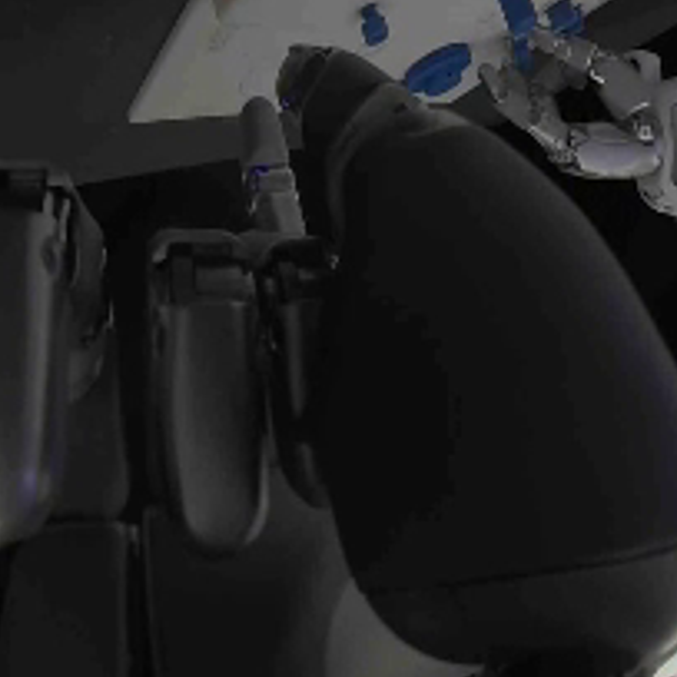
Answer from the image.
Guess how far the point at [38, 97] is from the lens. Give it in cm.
About 18.3cm.

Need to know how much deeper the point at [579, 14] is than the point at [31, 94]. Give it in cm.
I'd say 11.9cm.

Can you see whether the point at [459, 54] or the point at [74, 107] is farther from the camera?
The farther one is the point at [459, 54].

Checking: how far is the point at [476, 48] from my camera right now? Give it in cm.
33.4cm.

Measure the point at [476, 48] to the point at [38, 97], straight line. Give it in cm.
~33.1cm

